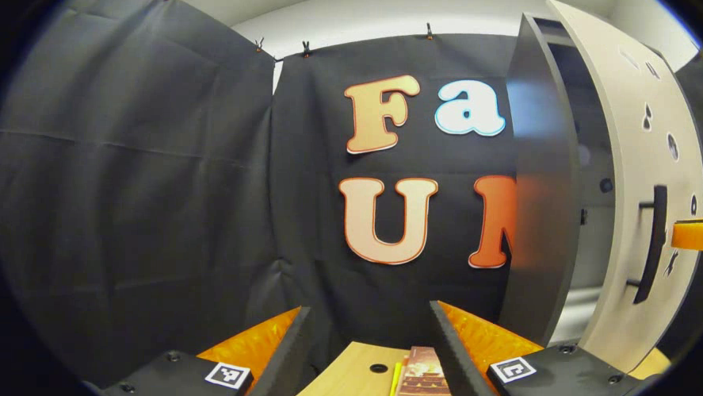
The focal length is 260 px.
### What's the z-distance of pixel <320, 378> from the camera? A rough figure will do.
54 cm

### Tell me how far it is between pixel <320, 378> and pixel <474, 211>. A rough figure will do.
70 cm

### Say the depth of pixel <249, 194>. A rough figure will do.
79 cm

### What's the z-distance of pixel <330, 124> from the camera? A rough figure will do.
87 cm

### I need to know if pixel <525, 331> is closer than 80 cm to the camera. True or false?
True

